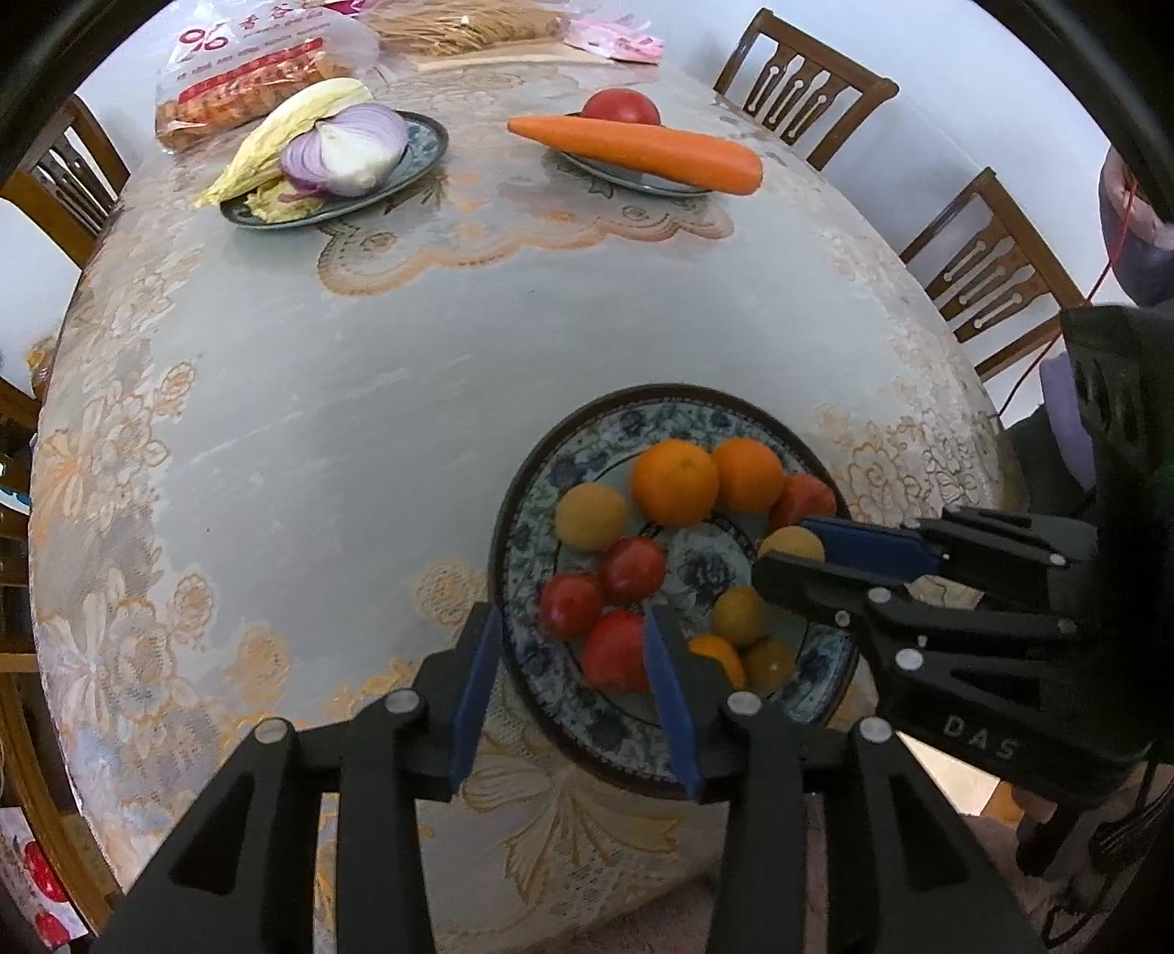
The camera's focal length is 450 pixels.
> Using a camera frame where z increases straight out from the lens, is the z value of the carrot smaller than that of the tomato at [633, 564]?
no
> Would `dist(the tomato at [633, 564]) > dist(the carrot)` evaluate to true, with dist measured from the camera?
no
